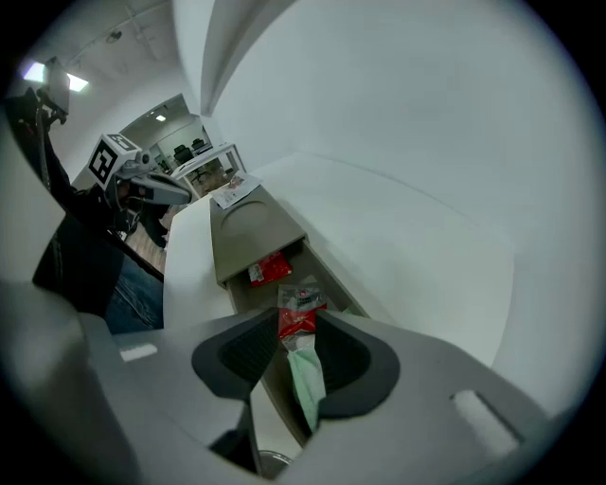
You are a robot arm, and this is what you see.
### which is nearer, the spot at x=355, y=308 or the spot at x=240, y=167
Return JSON.
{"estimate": "spot at x=355, y=308"}

### How far is it from the spot at x=355, y=308 over to the spot at x=334, y=282? I need it in inches. Return JSON.
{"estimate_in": 1.3}

### So how far away from us is the spot at x=334, y=282 in this picture? I need it in inches. Return JSON.
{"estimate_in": 5.5}

### The spot at x=390, y=190 or the spot at x=236, y=298: which one is nearer the camera? Return JSON.
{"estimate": "spot at x=236, y=298"}

### hey which is further back, the spot at x=354, y=300 or the spot at x=199, y=174
Return JSON.
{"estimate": "spot at x=199, y=174"}

